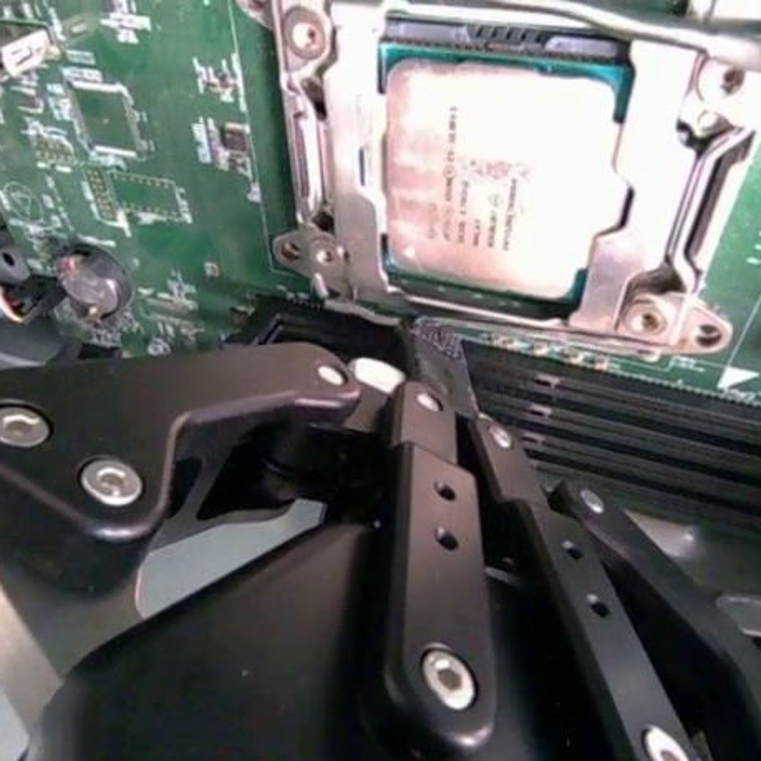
Is the strip of image to the left of the cpu narrower than the strip to its right?
=> no
After the wrist spins the camera 180 degrees about its viewing axis, where does the cpu appear, left or right?
=> left
